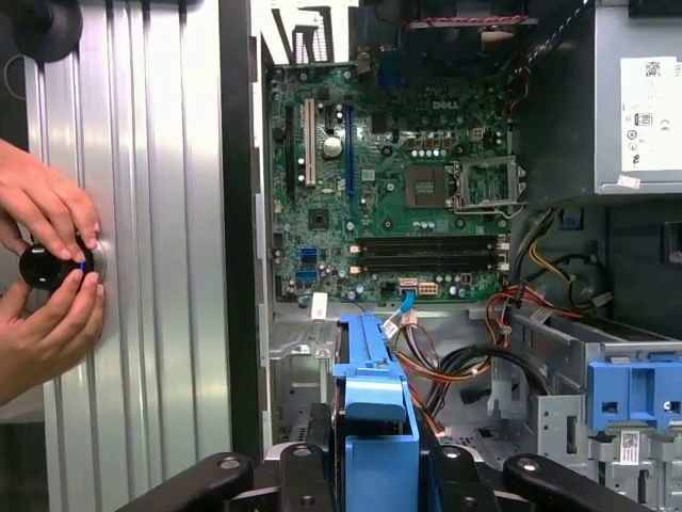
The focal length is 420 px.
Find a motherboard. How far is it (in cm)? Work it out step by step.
Position in the image: (396, 186)
Endpoints: (393, 89), (395, 300)
Apparent size = sqrt((395 - 393)^2 + (300 - 89)^2) = 211 px
Real size ≈ 21.8 cm
Distance from the camera = focal length * real size / apparent size = 420 * 21.8 / 211 = 43.4 cm
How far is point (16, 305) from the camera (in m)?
0.43
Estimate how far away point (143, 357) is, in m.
0.47
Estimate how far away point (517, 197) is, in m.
0.41
